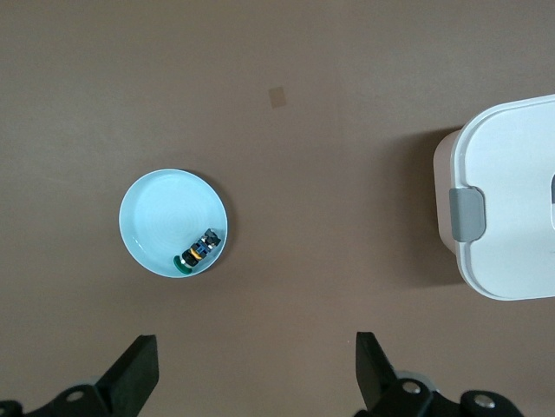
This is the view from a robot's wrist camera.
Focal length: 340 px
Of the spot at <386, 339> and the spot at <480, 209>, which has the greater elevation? the spot at <480, 209>
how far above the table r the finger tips 15.8 inches
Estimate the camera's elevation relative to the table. 21.7 inches
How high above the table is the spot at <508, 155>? 6.0 inches
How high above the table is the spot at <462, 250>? 5.8 inches
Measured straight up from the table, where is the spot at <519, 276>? 6.0 inches
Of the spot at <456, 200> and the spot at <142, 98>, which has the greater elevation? the spot at <456, 200>
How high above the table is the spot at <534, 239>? 6.0 inches
